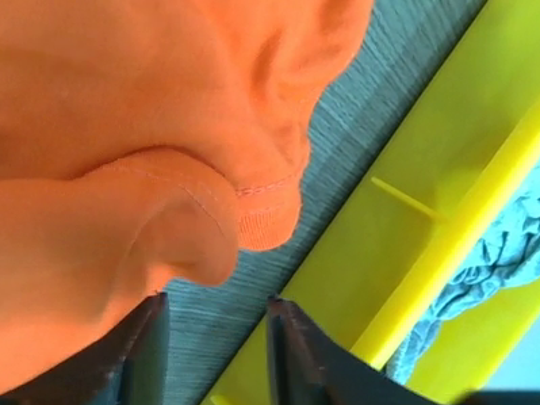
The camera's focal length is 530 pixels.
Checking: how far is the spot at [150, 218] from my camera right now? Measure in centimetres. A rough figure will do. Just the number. 13
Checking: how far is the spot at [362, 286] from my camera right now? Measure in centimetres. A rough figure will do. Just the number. 23
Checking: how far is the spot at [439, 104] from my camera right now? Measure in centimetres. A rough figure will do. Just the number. 24
